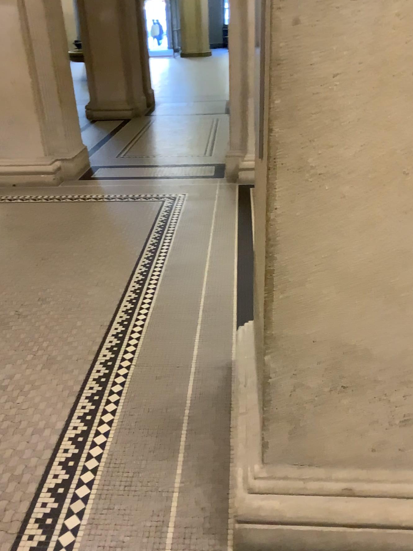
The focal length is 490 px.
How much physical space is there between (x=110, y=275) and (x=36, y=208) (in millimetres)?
1771

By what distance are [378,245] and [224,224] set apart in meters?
2.95

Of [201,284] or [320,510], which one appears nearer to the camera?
[320,510]

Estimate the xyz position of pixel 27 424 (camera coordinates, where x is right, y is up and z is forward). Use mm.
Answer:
(-764, -635, 2104)

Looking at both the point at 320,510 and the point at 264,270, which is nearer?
the point at 264,270

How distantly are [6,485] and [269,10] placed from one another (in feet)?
5.83

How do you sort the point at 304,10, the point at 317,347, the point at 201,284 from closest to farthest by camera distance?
the point at 304,10 → the point at 317,347 → the point at 201,284

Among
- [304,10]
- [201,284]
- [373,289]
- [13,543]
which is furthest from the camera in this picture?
[201,284]

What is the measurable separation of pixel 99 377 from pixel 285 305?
1388 mm

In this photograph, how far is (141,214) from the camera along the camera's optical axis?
437 centimetres

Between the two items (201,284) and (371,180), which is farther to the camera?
(201,284)

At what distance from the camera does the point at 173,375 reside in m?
2.38

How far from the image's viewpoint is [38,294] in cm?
315

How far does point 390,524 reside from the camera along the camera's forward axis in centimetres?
149

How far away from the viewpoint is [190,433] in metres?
2.03

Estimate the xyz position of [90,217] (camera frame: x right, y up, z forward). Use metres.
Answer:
(-1.04, 0.52, 4.40)

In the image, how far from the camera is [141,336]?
2693 mm

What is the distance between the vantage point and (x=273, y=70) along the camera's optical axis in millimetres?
1027

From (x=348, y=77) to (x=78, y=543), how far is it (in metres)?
1.59

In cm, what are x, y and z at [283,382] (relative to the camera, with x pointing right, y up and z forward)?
(21, -30, 138)

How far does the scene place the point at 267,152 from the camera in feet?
3.63

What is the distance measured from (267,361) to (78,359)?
1.43 meters

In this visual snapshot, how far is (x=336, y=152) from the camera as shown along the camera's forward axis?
1080 mm
